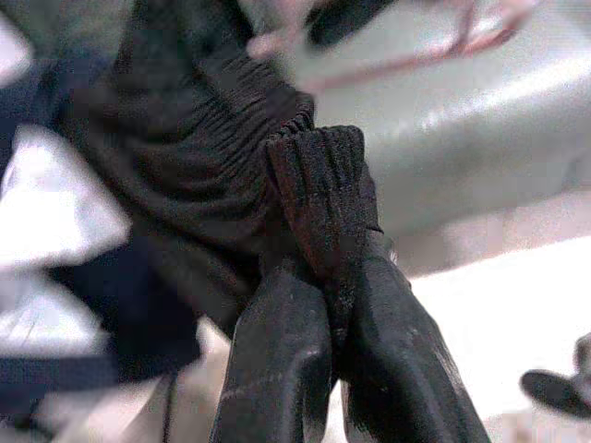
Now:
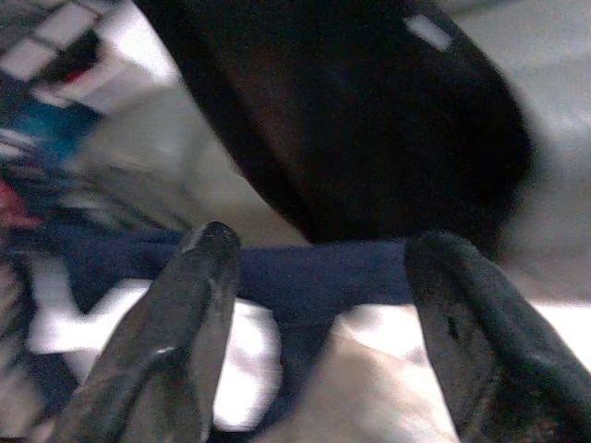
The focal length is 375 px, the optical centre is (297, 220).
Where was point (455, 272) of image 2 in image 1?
on the gripper
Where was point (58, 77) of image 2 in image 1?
out of view
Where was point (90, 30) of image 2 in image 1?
out of view
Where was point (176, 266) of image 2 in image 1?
on the gripper
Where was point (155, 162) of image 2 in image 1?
out of view
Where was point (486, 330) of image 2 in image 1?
on the gripper
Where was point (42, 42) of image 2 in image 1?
out of view
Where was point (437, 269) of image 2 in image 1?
on the gripper
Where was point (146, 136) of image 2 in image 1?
out of view
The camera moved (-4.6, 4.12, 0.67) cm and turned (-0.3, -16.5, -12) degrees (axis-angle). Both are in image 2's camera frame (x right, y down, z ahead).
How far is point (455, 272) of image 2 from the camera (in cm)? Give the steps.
Same point in image 1: it moves with the camera, so can't triangulate
Depth ~ 7.4 cm
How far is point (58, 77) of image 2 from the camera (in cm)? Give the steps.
Same point in image 1: out of view, so can't triangulate
Depth ~ 98.3 cm
